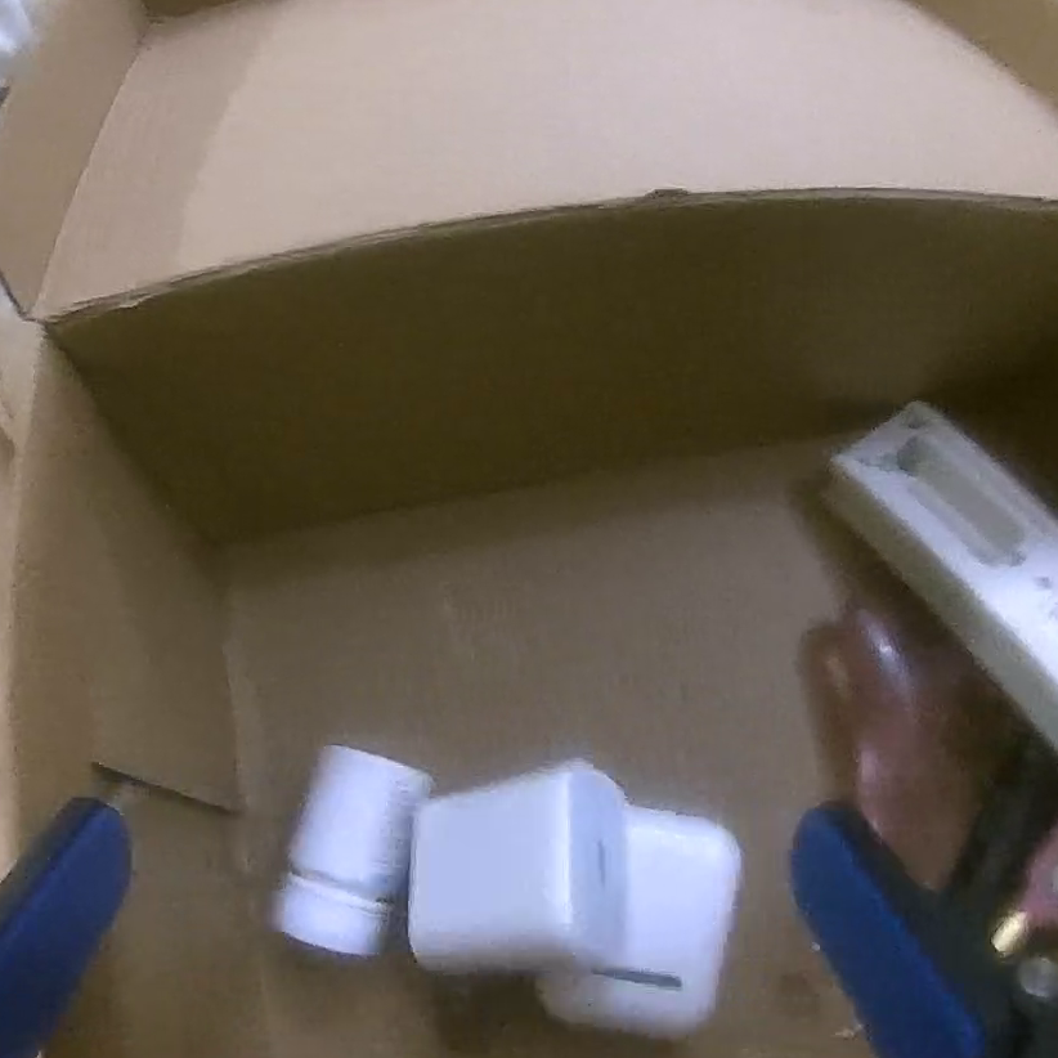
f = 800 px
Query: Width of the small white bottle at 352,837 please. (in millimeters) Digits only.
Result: 27
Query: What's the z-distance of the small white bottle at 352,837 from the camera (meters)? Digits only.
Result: 0.174
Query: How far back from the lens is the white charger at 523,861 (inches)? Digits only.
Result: 6.2
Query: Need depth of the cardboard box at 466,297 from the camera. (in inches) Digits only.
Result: 5.9
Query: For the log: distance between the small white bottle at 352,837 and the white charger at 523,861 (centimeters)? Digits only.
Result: 4.1
